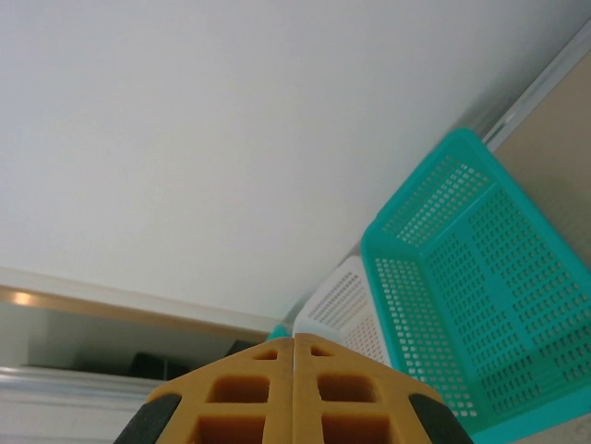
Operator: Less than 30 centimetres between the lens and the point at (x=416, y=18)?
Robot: No
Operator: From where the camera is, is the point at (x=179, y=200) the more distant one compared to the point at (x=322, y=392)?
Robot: Yes
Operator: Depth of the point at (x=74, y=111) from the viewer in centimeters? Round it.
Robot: About 55 centimetres
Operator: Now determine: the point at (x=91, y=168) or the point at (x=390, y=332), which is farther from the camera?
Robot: The point at (x=91, y=168)
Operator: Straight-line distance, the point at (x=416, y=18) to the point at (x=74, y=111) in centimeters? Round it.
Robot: About 52 centimetres
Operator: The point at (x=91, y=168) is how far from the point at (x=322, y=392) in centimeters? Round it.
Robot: About 66 centimetres
